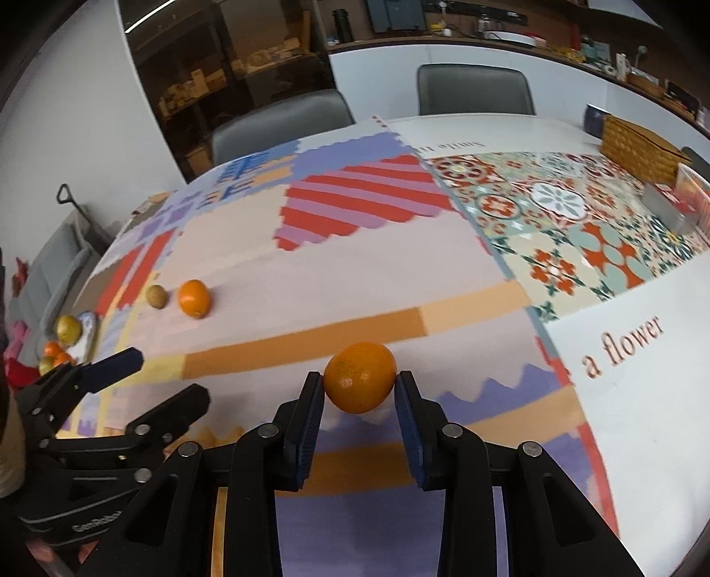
<question>How much jaw opening does the small orange located at (358,377) require?</question>
<answer>3.3 centimeters</answer>
<question>Which sits closer to the camera, the small speckled tan fruit located at (156,295) or the small orange located at (358,377), in this frame?</question>
<answer>The small orange</answer>
<question>The small speckled tan fruit located at (156,295) is how far from the small orange located at (358,377)?</question>
<answer>25.7 centimeters</answer>
